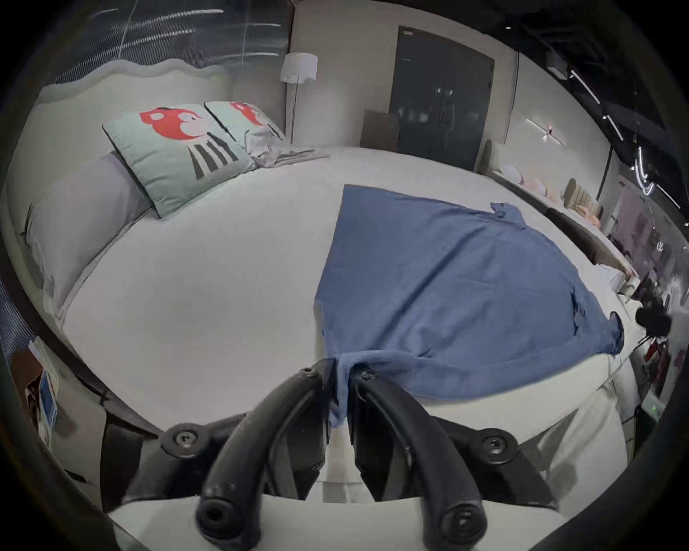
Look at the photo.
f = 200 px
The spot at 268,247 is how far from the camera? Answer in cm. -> approximately 27.2 centimeters
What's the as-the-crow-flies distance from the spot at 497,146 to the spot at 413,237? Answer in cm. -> approximately 326.9 centimeters
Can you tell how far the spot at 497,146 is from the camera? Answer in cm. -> approximately 202.4 centimeters
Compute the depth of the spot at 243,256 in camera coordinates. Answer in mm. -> approximately 255 millimeters
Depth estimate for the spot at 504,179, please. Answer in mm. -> approximately 1954 millimeters
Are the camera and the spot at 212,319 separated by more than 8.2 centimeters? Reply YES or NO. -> YES
